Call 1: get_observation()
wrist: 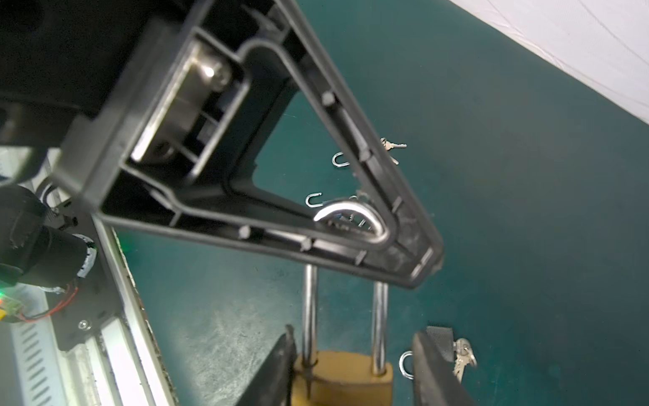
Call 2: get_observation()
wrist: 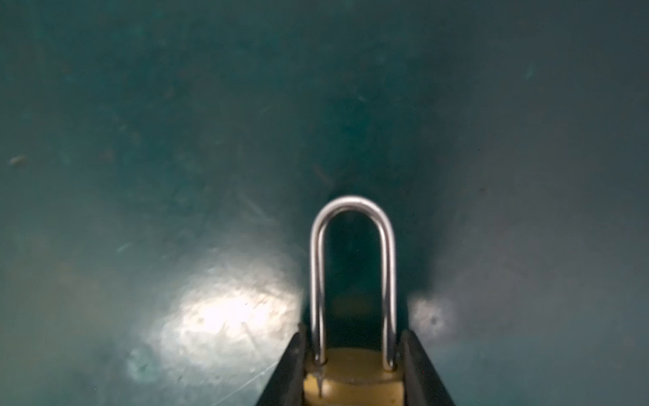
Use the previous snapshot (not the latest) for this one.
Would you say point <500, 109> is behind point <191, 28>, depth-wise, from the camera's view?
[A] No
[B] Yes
[B] Yes
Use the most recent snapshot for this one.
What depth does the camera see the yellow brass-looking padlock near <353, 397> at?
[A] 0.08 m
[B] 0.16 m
[A] 0.08 m
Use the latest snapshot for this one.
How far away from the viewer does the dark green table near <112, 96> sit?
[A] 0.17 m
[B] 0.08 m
[B] 0.08 m
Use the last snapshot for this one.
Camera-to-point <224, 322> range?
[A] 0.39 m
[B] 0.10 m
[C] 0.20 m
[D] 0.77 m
[B] 0.10 m
